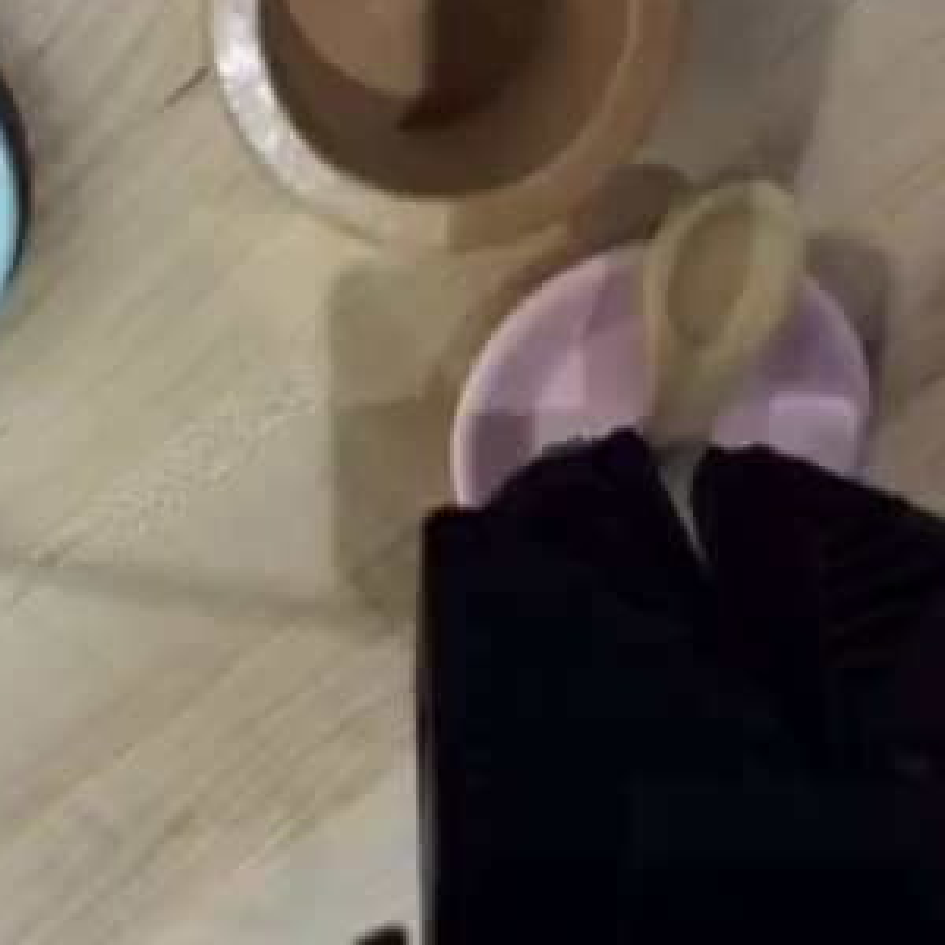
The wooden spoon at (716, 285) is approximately 3 cm in width.
